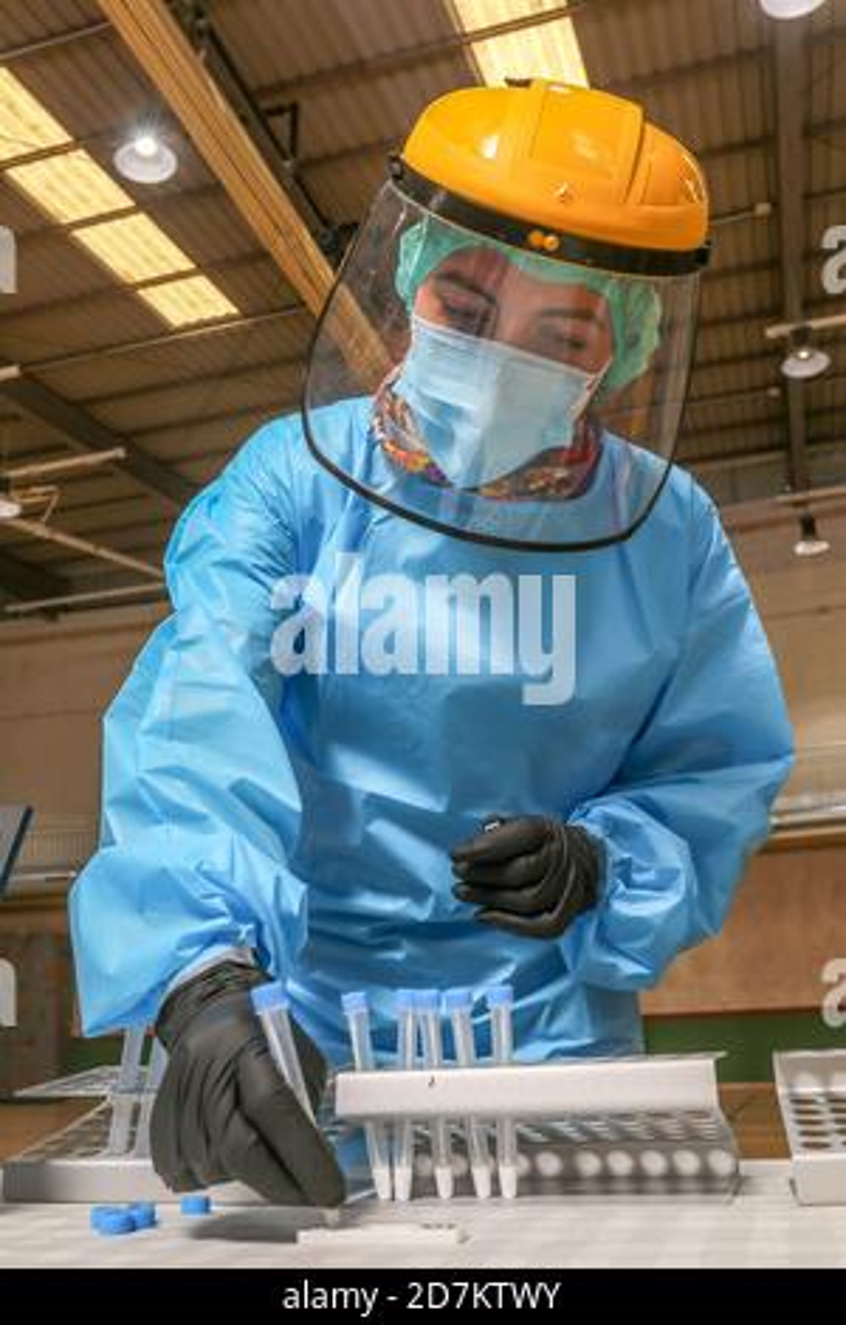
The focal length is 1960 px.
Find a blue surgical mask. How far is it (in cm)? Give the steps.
Location: (489, 401)
Edge pixels: (396, 381), (576, 421)
Size in the image = sqrt((576 - 396)**2 + (421 - 381)**2) = 184 px
Actual size ~ 13.9 cm
Distance from the camera = focal length * actual size / size in the image = 1960 * 13.9 / 184 = 148.1 cm
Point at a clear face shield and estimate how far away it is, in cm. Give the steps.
Location: (497, 384)
Edge pixels: (320, 328), (675, 438)
Size in the image = sqrt((675 - 320)**2 + (438 - 328)**2) = 372 px
Actual size ~ 28.2 cm
Distance from the camera = focal length * actual size / size in the image = 1960 * 28.2 / 372 = 148.6 cm
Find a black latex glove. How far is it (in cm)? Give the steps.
Location: (235, 1098)
Edge pixels: (187, 982), (286, 1205)
Size in the image = sqrt((286 - 187)**2 + (1205 - 982)**2) = 244 px
Actual size ~ 14.1 cm
Distance from the camera = focal length * actual size / size in the image = 1960 * 14.1 / 244 = 113.3 cm
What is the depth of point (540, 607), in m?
1.54
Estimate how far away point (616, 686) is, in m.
1.54
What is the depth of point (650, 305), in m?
1.46
